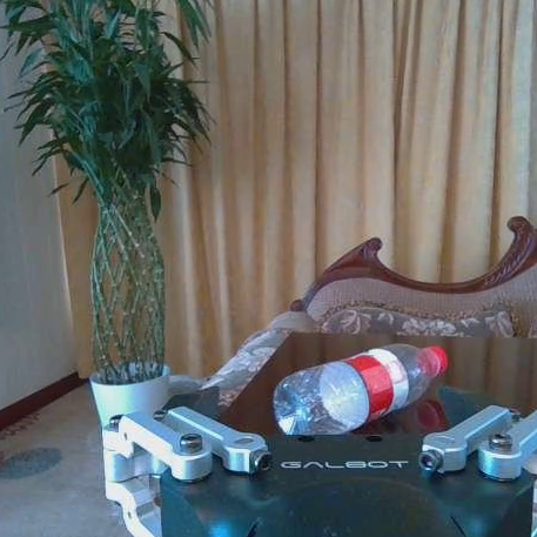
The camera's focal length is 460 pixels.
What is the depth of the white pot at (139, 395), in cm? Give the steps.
Physical size ≈ 29.1 cm
Edge pixels: (94, 400), (168, 392)
Size in pixels = √((168 − 94)² + (400 − 392)²) = 74 px
Depth = focal length × physical size ÷ size in pixels = 460 × 29.1 ÷ 74 = 180.9 cm
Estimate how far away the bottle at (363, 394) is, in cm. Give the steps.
Physical size ≈ 5.7 cm
Edge pixels: (352, 357), (371, 419)
Size in pixels = √((371 − 352)² + (419 − 357)²) = 65 px
Depth = focal length × physical size ÷ size in pixels = 460 × 5.7 ÷ 65 = 40.3 cm
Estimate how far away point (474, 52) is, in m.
2.181
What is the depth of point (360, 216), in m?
2.401
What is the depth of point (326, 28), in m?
2.271
